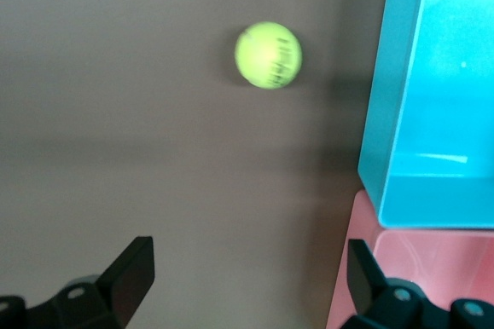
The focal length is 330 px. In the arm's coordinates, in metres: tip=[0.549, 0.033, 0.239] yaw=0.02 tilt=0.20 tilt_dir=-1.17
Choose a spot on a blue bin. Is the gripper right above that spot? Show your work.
Blue bin: at (384, 90)
Spot straight below the gripper: (248, 114)
Gap right in the picture ~ 0.146 m
Gap up in the picture ~ 0.035 m
Picture right, in the arm's axes = (cos(yaw), sin(yaw)) = (cos(0.02), sin(0.02)) = (1.000, 0.020)
Picture up, in the arm's axes = (-sin(yaw), cos(yaw)) = (-0.020, 1.000)
Move = gap right * picture right + gap up * picture up = 0.146 * (1.000, 0.020) + 0.035 * (-0.020, 1.000) = (0.145, 0.038) m
New position = tip + move = (0.549, 0.033) + (0.145, 0.038) = (0.694, 0.071) m
Length of the move = sqrt(0.145**2 + 0.038**2) = 0.150 m
Lined up (within 0.02 m)? 0.150 >= 0.02, so no
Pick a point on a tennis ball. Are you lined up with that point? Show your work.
Tennis ball: at (268, 54)
Spot straight below the gripper: (248, 114)
Gap right in the picture ~ 0.022 m
Gap up in the picture ~ 0.076 m
Picture right, in the arm's axes = (cos(yaw), sin(yaw)) = (cos(0.02), sin(0.02)) = (1.000, 0.020)
Picture up, in the arm's axes = (-sin(yaw), cos(yaw)) = (-0.020, 1.000)
Move = gap right * picture right + gap up * picture up = 0.022 * (1.000, 0.020) + 0.076 * (-0.020, 1.000) = (0.020, 0.076) m
New position = tip + move = (0.549, 0.033) + (0.020, 0.076) = (0.569, 0.109) m
Length of the move = sqrt(0.020**2 + 0.076**2) = 0.079 m
Lined up (within 0.02 m)? 0.079 >= 0.02, so no
